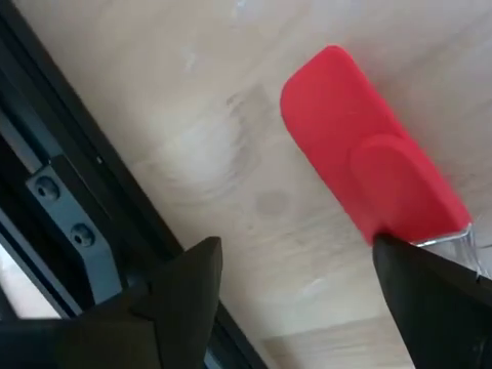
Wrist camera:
Q: Ignore everything else; how wide is the red-headed spatula?
A: 29 mm
Q: Roughly how long would you say the red-headed spatula is?
A: 66 mm
